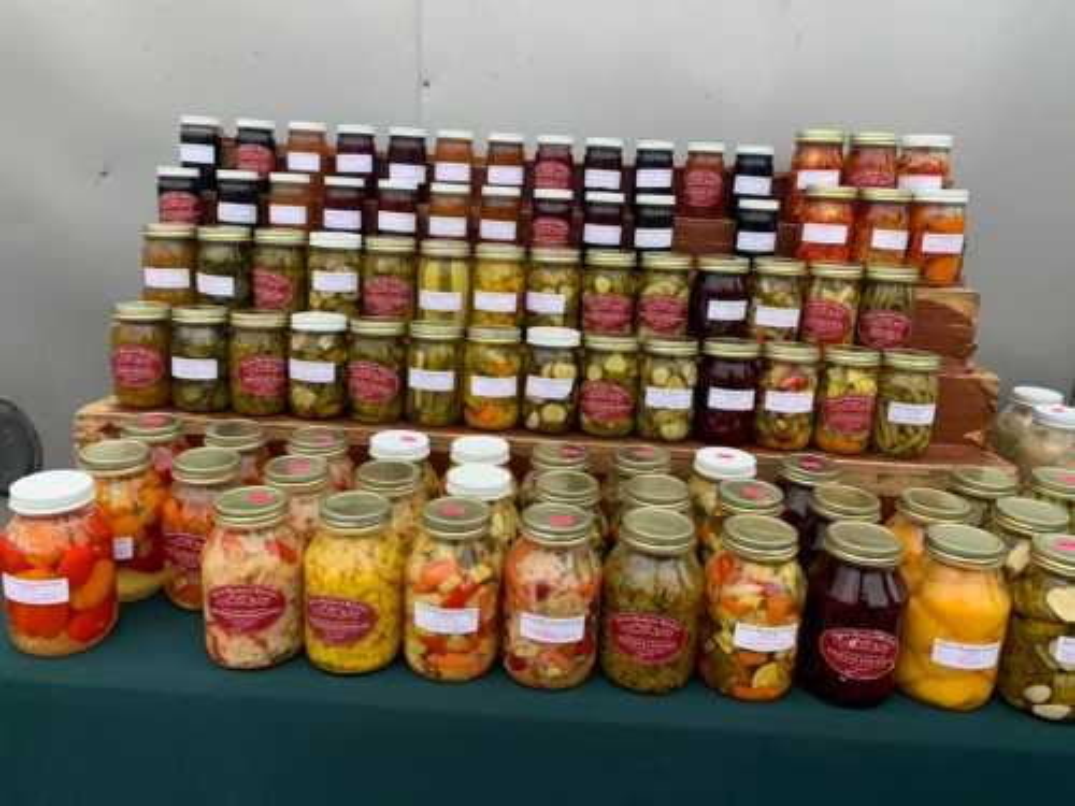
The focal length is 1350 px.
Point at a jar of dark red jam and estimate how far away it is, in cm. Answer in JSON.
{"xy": [854, 615], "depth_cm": 125.1}
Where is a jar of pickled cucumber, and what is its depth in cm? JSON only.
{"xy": [787, 396], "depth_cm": 162.7}
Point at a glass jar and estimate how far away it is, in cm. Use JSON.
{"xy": [551, 600], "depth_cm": 126.4}
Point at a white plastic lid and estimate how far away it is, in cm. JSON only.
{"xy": [50, 493], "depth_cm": 129.5}
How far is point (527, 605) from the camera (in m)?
1.271
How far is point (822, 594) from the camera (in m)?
1.270
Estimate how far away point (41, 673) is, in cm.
131.1
